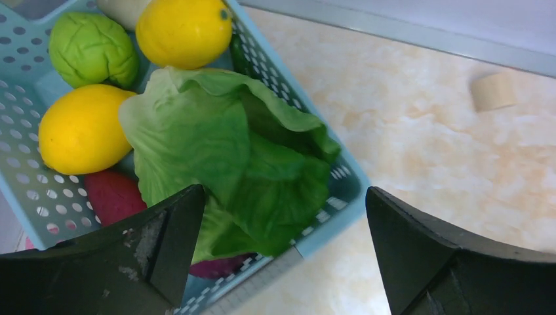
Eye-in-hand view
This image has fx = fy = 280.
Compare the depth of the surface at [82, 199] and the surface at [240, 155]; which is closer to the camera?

The surface at [240, 155] sits closer.

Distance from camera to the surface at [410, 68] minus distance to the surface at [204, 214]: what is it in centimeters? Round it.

It's 13 cm farther away.

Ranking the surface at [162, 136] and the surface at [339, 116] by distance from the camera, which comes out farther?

The surface at [339, 116] is further away.

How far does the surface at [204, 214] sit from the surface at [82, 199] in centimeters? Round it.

Close to 17 cm.

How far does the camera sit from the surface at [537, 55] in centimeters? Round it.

Roughly 27 cm.

